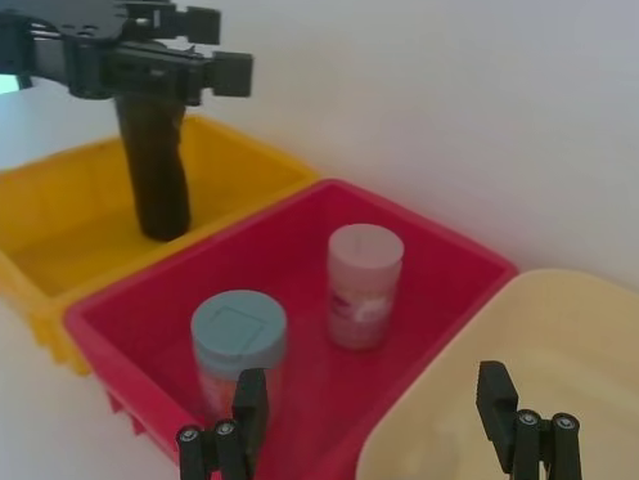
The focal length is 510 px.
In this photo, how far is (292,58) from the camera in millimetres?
479

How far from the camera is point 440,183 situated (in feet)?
1.40

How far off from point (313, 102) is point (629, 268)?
1.002 feet

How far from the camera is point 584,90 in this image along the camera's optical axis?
320 millimetres

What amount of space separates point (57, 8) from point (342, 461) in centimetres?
23.8

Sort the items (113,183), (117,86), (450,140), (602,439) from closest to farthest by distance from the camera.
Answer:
(117,86) < (602,439) < (450,140) < (113,183)

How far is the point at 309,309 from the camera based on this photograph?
0.40 metres

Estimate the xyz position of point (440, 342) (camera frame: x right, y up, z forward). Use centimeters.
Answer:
(7.0, -6.0, 28.7)

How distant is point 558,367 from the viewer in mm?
359

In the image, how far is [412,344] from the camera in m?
0.37

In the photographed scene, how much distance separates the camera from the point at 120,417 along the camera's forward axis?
0.31 m

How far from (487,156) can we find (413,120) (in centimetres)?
7.1

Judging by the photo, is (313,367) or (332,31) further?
(332,31)

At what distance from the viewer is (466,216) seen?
420mm

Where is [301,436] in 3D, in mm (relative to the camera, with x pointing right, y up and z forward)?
(-11, -124, 313)

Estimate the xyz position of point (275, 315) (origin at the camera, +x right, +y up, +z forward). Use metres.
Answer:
(-0.023, -0.041, 0.275)

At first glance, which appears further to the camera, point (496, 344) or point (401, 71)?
point (401, 71)

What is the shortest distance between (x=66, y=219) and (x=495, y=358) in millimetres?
378

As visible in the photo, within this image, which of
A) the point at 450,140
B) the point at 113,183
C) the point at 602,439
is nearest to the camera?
the point at 602,439

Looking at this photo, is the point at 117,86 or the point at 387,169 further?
the point at 387,169

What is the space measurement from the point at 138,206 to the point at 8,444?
0.675ft

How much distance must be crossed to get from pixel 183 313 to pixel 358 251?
0.13 meters

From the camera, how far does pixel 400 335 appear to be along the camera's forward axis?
380mm
